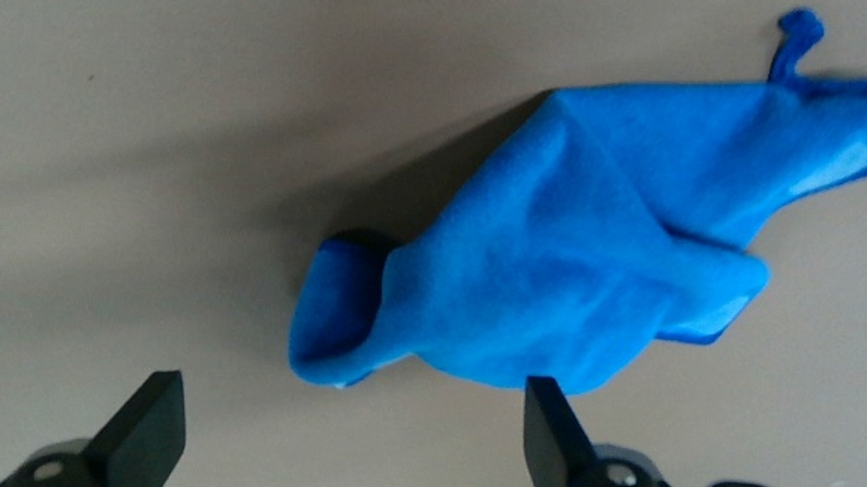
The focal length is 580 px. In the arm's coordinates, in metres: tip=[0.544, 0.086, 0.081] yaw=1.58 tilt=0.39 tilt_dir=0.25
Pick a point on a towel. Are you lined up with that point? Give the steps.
Towel: at (574, 264)
Spot straight below the gripper: (348, 223)
Error right in the picture ≈ 0.082 m
Error up in the picture ≈ -0.002 m
Picture right, in the arm's axes = (cos(yaw), sin(yaw)) = (cos(1.58), sin(1.58)) = (-0.009, 1.000)
Picture up, in the arm's axes = (-sin(yaw), cos(yaw)) = (-1.000, -0.009)
Move = error right * picture right + error up * picture up = 0.082 * (-0.009, 1.000) + (-0.002) * (-1.000, -0.009) = (0.001, 0.082) m
Goal = tip + move = (0.544, 0.086) + (0.001, 0.082) = (0.545, 0.168) m
Length of the move = sqrt(0.001^2 + 0.082^2) = 0.082 m
Lined up (within 0.02 m)? 0.082 >= 0.02, so no
